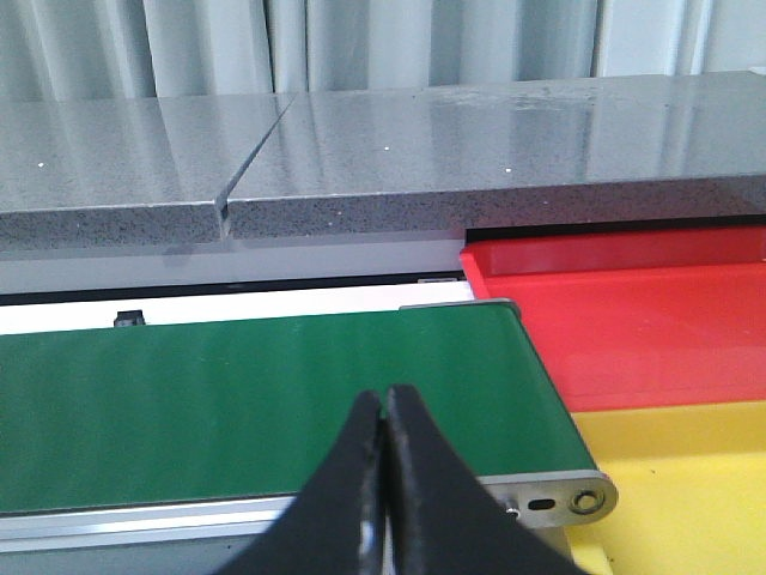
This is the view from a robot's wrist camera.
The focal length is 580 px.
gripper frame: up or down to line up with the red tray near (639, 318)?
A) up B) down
B

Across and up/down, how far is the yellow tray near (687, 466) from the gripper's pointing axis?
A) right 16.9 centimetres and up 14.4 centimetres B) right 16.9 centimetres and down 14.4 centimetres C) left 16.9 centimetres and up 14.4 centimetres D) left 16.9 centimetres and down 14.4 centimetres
B

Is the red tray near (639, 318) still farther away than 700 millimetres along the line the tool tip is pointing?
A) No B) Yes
A

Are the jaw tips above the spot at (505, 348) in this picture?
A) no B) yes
A

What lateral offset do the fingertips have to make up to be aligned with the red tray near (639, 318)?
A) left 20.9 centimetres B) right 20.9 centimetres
B

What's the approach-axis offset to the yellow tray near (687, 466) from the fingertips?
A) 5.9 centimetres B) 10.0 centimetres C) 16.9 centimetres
C

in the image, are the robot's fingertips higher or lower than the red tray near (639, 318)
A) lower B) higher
A

